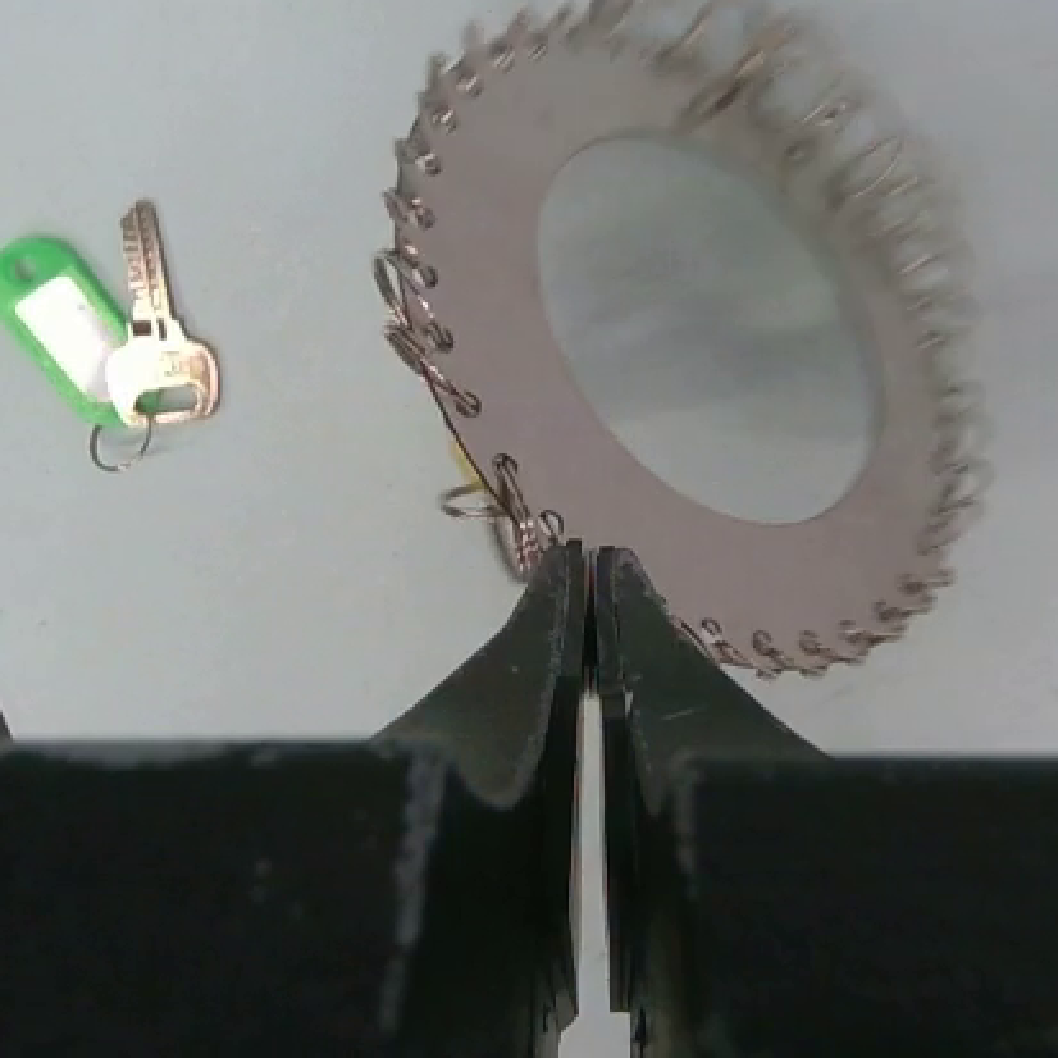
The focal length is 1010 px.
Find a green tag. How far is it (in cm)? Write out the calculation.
Location: (44, 295)
Endpoints: (34, 358), (108, 298)
Size in pixels = √((108 - 34)² + (358 - 298)²) = 95 px
Real size ≈ 2.3 cm
Distance from the camera = focal length · real size / size in pixels = 1010 · 2.3 / 95 = 24.5 cm
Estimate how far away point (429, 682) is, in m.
0.272
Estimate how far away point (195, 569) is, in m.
0.259
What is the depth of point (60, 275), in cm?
23.6
